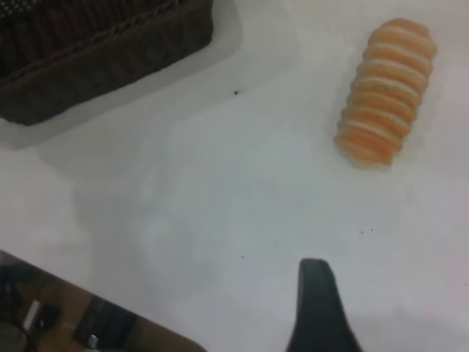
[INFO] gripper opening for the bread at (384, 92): 62 mm
